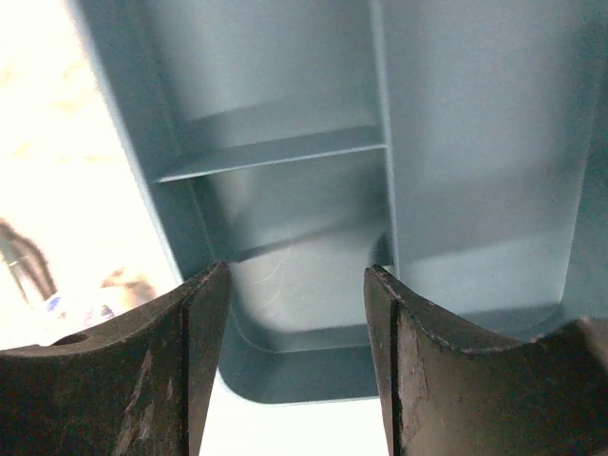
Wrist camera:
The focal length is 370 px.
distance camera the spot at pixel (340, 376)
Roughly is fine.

~7 inches

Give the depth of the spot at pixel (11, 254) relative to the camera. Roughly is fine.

~6 inches

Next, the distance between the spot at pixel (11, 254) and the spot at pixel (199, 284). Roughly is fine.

~4 inches

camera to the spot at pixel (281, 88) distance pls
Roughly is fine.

~5 inches

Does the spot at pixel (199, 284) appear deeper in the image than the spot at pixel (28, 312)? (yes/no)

No

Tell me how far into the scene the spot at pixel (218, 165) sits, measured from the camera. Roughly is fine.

~5 inches

